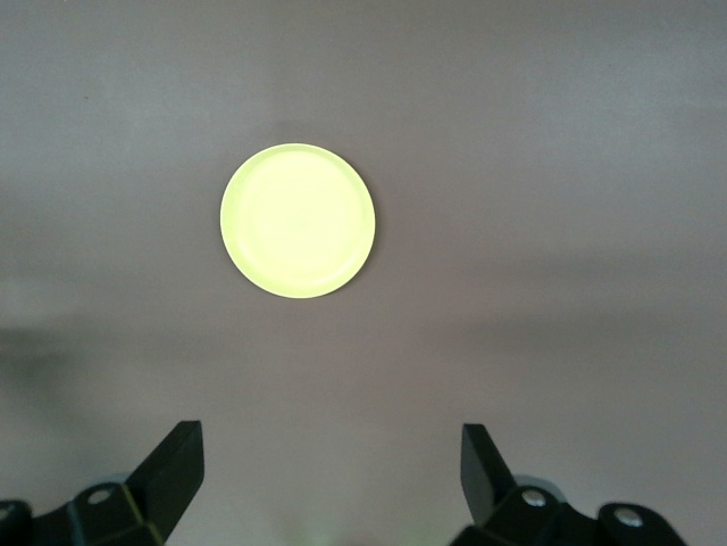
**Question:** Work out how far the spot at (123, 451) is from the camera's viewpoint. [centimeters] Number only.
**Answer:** 61.6

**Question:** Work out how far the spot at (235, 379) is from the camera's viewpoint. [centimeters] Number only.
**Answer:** 58.8

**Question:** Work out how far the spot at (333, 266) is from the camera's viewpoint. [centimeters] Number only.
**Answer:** 54.5

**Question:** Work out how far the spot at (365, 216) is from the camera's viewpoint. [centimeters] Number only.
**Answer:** 52.8

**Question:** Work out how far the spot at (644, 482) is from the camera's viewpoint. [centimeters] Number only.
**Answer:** 60.7

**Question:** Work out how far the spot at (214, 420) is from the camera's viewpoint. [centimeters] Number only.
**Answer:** 60.2

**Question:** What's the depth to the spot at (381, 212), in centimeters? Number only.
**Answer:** 53.5

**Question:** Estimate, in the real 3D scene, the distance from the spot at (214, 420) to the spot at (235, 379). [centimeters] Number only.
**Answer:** 7.1

